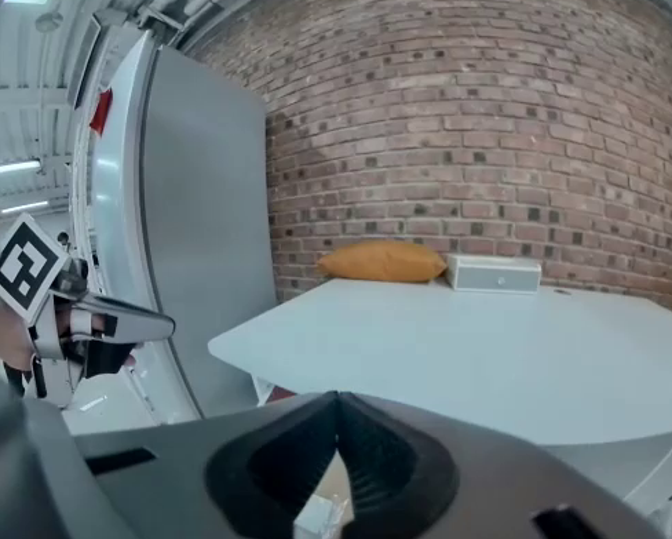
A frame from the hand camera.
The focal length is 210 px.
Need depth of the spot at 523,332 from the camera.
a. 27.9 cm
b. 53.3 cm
a. 27.9 cm
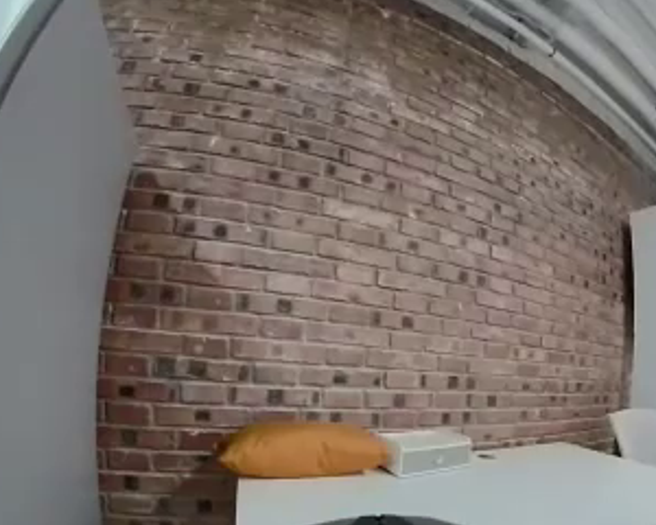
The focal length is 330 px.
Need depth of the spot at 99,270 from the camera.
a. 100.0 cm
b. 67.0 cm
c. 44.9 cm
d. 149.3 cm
b. 67.0 cm
